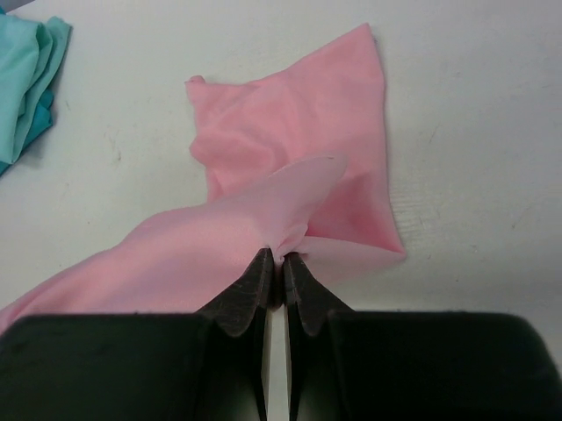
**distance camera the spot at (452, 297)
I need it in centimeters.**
29.2 cm, roughly.

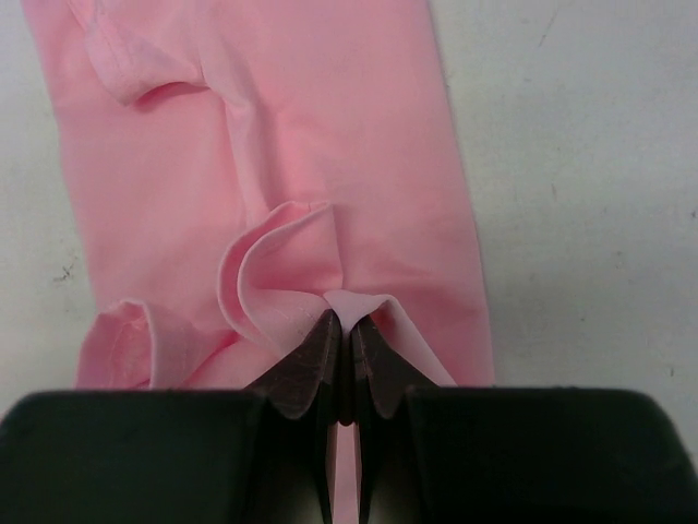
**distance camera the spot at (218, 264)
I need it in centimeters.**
20.9 cm, roughly.

